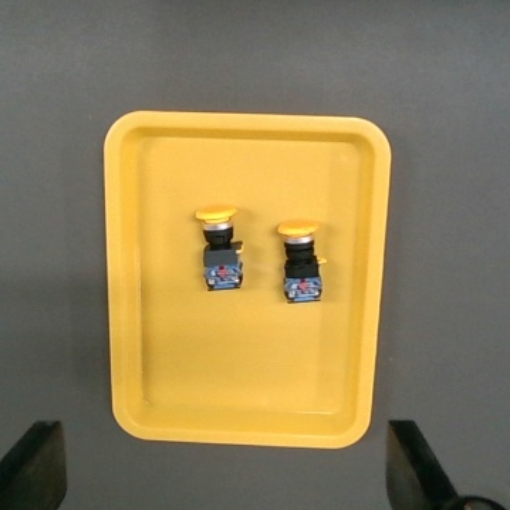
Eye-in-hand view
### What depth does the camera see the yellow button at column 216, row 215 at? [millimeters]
Around 514 mm.

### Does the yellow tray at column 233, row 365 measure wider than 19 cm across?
Yes.

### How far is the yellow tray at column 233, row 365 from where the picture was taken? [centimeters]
Around 58 cm.

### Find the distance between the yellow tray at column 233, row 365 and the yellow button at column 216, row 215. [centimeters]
Around 17 cm.

